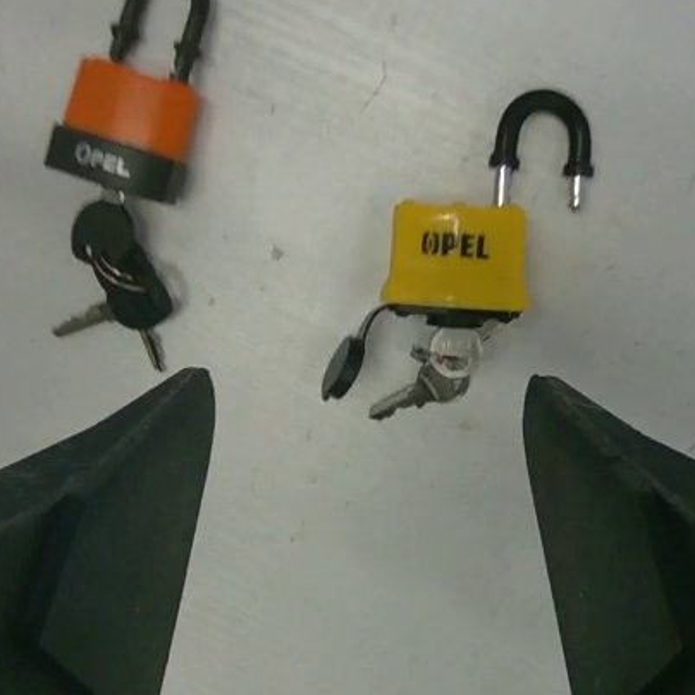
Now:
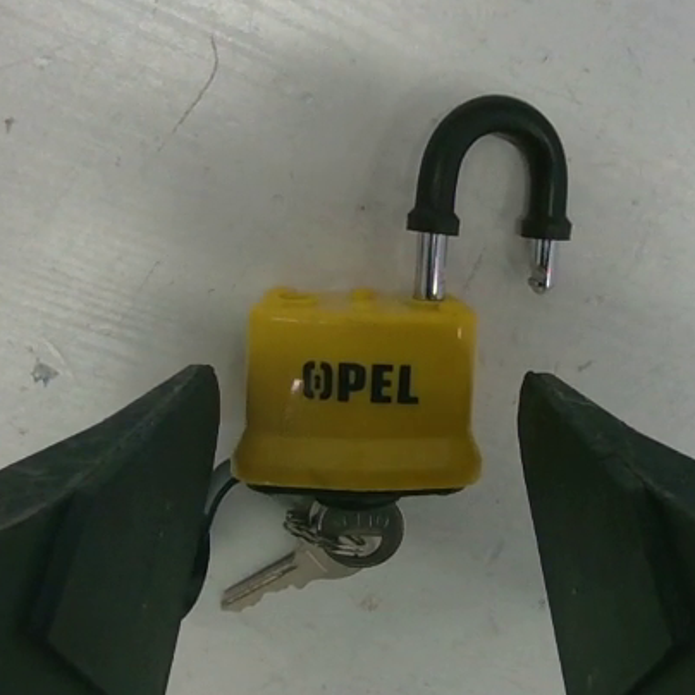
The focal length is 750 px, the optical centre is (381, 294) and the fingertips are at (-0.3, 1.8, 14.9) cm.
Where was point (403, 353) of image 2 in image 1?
[480, 228]
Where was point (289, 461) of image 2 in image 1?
[412, 289]
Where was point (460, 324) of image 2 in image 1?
[516, 216]
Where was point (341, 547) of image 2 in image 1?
[446, 371]
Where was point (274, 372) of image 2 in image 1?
[406, 239]
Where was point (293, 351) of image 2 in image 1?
[417, 226]
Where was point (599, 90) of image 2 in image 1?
[612, 88]
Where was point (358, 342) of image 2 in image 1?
[454, 221]
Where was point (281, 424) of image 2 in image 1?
[408, 268]
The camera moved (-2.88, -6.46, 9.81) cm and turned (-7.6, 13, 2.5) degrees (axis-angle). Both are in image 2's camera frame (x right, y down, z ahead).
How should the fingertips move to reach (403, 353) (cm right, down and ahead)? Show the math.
In image 1: (480, 228)
Lens distortion: small
Corrected for the turn = (480, 228) rotated by (7.6, -13, -2.5) degrees = (304, 125)
Shift in y = 125 − 353 = -228 px
Pixels from centre = 125 − 294 = -169 px
Depth = (focal length × move down − pixels from centre × move ahead) / shift = (750 × (-6.46) − (-169) × 9.81) / (-228) = (-4845 − (-1657.89)) / (-228) = -3187.11 / (-228) = 14.0 cm
Right of the camera = (x − centre x) × depth / focal length = (403 − 381) × 14.0 / 750 = 0.4 cm
Down from the camera = (y − centre y) × depth / focal length = (353 − 294) × 14.0 / 750 = 1.1 cm
Offset = (right, down, depth) − fingertips = (0.4, 1.1, 14.0) − (-0.3, 1.8, 14.9) = (0.7, -0.7, -0.9) cm
Between the fingers? maybe
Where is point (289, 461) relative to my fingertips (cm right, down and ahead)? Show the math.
In image 1: (412, 289)
Lens distortion: small
Corrected for the turn = (412, 289) rotated by (7.6, -13, -2.5) degrees = (237, 190)
Shift in y = 190 − 461 = -271 px
Pixels from centre = 190 − 294 = -104 px
Depth = (focal length × move down − pixels from centre × move ahead) / shift = (750 × (-6.46) − (-104) × 9.81) / (-271) = (-4845 − (-1020.24)) / (-271) = -3824.76 / (-271) = 14.1 cm
Right of the camera = (x − centre x) × depth / focal length = (289 − 381) × 14.1 / 750 = -1.7 cm
Down from the camera = (y − centre y) × depth / focal length = (461 − 294) × 14.1 / 750 = 3.1 cm
Offset = (right, down, depth) − fingertips = (-1.7, 3.1, 14.1) − (-0.3, 1.8, 14.9) = (-1.4, 1.3, -0.8) cm
Between the fingers? yes
